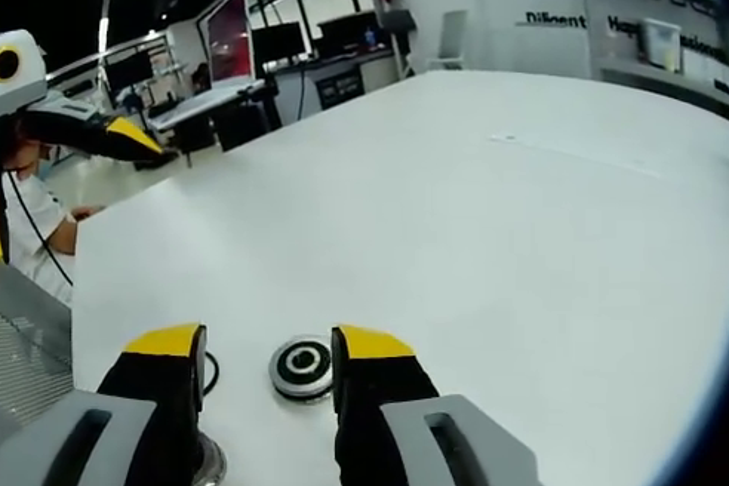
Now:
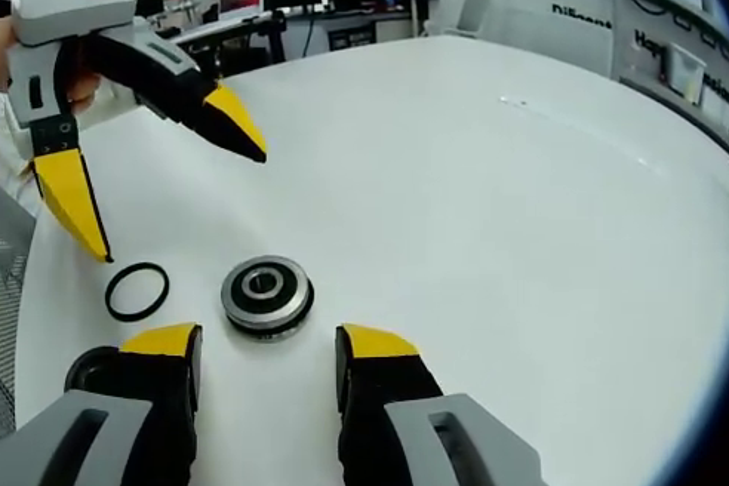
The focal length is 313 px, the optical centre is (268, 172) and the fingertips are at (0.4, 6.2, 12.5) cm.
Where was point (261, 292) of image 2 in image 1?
[301, 367]
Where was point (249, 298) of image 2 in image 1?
[292, 372]
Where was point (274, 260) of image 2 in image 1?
[311, 338]
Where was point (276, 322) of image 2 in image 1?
[312, 391]
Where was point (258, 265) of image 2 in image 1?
[298, 345]
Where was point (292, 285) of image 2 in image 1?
[326, 361]
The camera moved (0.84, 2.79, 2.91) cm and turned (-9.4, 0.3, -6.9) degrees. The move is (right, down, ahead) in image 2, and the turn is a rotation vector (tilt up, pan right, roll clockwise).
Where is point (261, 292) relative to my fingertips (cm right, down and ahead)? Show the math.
Match in image 1: (301, 367)
Lens distortion: too large to triangulate
Depth ≈ 13.6 cm
Right of the camera ≈ -0.3 cm
Down from the camera ≈ 5.5 cm
From the fingertips = (right, down, depth) - fingertips = (-0.3, 5.5, 13.6) - (0.4, 6.2, 12.5) = (-0.7, -0.7, 1.1) cm
Would closing now pinch that exact spot? maybe
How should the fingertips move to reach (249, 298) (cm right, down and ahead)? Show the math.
Match in image 1: (292, 372)
Lens distortion: noticeable, but triangulation still works here
Corrected for the turn = (292, 372) rotated by (9.4, -0.3, 6.9) degrees = (269, 307)
Parallax in x = 269 - 249 = 20 px
Pixels from centre = 269 - 268 = 1 px
Depth = (focal length * move right - pixels from centre * move ahead) / parallax = (313 * 0.84 - 1 * 2.91) / 20 = (262.92 - 2.91) / 20 = 260.01 / 20 = 13.0 cm
Right of the camera ≈ -0.8 cm
Down from the camera ≈ 5.6 cm
From the fingertips = (right, down, depth) - fingertips = (-0.8, 5.6, 13.0) - (0.4, 6.2, 12.5) = (-1.2, -0.6, 0.5) cm
Would closing now pinch that exact spot? yes
